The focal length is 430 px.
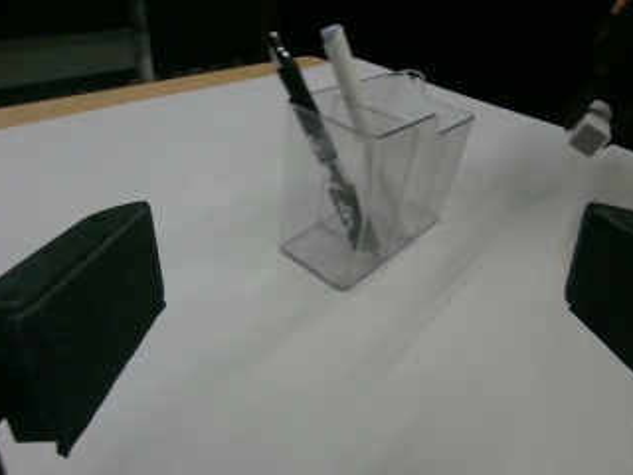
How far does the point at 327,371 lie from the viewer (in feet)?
0.706

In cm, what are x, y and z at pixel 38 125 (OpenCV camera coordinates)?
(-25.4, -10.2, 39.7)

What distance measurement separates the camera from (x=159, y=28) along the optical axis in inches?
69.20

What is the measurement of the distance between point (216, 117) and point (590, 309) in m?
0.429

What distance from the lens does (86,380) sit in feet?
0.222

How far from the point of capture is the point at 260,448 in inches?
7.13

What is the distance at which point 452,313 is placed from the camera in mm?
256

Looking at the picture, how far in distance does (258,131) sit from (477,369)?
315mm

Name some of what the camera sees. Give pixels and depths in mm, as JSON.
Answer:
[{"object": "holder", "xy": [368, 179], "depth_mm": 217}]

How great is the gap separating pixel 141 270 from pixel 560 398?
220 millimetres

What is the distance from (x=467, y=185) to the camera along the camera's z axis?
15.37 inches

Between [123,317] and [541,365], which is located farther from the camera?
[541,365]

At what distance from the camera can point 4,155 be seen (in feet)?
1.147

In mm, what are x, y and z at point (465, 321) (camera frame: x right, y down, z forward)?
(89, 50, 252)

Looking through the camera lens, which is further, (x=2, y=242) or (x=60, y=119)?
(x=60, y=119)

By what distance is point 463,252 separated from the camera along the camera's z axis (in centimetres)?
30.7

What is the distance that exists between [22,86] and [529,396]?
1851 mm

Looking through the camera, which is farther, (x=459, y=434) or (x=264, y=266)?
(x=264, y=266)
